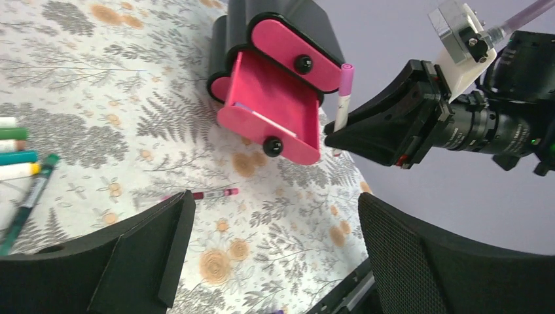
With x set to the pink-capped marker at 347,69's center column, would img[:, :x] contain the teal-capped marker at 27,156's center?
yes
Suppose the pink-capped marker at 347,69 got nudged directly away from the teal-capped marker at 27,156. Would it move to the left or right in the image?
right
